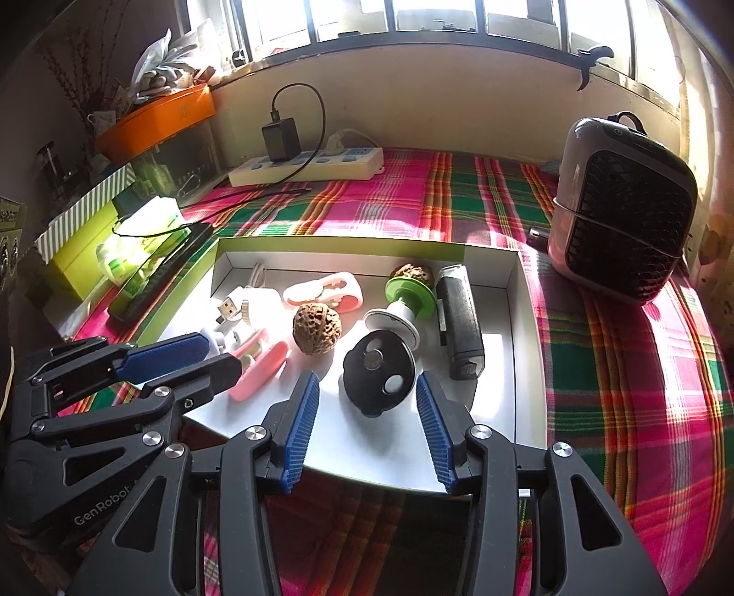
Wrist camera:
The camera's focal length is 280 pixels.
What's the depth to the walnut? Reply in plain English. Relative to the camera, the walnut sits at a depth of 6.1 inches.
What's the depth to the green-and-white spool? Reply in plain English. Relative to the camera, the green-and-white spool sits at a depth of 6.3 inches.
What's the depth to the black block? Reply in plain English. Relative to the camera, the black block sits at a depth of 5.6 inches.
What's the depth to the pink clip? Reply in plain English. Relative to the camera, the pink clip sits at a depth of 6.0 inches.
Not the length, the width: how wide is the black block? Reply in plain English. Edge to edge, the black block spans 0.8 inches.
